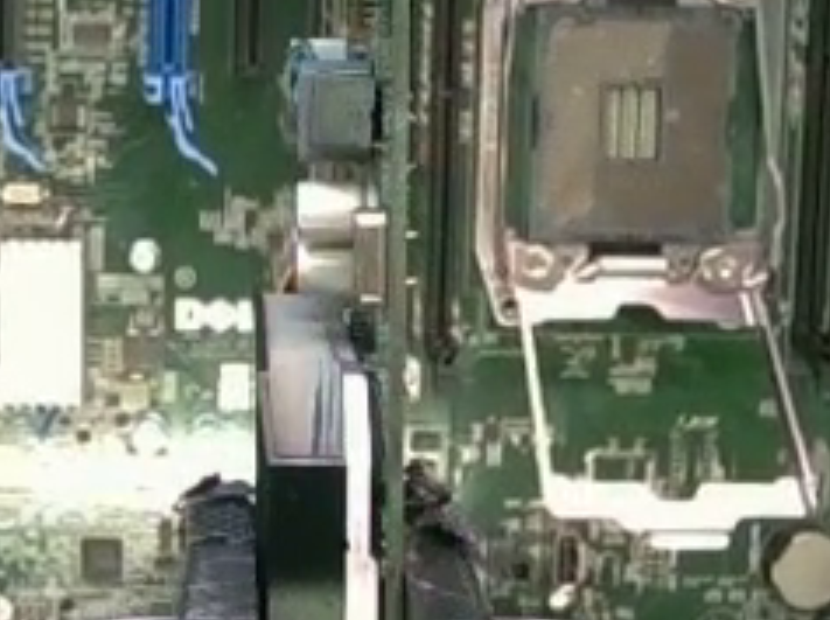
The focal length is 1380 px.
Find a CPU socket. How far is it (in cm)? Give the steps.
Position in the image: (632, 68)
Endpoints: (477, 118), (775, 123)
Size in the image = sqrt((775 - 477)^2 + (123 - 118)^2) = 298 px
Physical size ≈ 7.5 cm
Depth = focal length * physical size / size in the image = 1380 * 7.5 / 298 = 34.7 cm
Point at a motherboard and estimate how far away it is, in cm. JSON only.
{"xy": [82, 29], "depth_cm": 33.9}
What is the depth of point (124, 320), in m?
0.345
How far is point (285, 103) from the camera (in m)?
0.342
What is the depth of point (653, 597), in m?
0.354
